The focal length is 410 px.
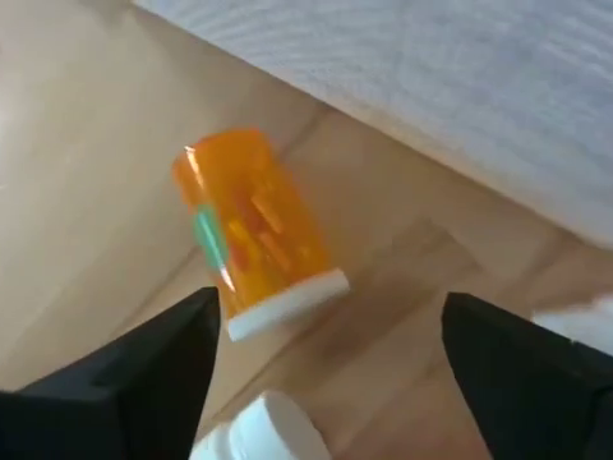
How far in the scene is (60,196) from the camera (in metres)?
0.186

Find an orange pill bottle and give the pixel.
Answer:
(253, 237)

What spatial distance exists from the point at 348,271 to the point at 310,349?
3.5cm

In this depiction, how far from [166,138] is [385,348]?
0.130m

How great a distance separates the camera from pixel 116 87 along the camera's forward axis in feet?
0.615

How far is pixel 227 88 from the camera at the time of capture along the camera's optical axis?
0.595 feet

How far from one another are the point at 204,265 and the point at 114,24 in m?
0.121

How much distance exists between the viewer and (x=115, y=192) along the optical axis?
18.3 cm

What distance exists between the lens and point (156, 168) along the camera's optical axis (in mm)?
182

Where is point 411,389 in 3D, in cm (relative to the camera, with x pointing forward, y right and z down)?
(16.3, 4.1, 6.3)

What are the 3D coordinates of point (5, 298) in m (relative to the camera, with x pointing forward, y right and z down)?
(0.184, -0.139, 0.031)

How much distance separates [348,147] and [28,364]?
6.76 inches

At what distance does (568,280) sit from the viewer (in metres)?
0.161

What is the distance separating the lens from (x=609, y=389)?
0.196ft

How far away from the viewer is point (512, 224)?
0.165 m
